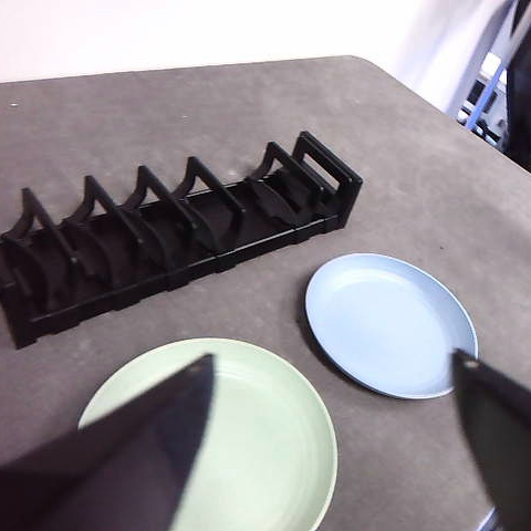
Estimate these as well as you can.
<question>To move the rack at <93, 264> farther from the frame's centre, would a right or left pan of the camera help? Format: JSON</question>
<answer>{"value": "right"}</answer>
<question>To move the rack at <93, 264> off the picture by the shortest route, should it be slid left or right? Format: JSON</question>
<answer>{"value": "left"}</answer>
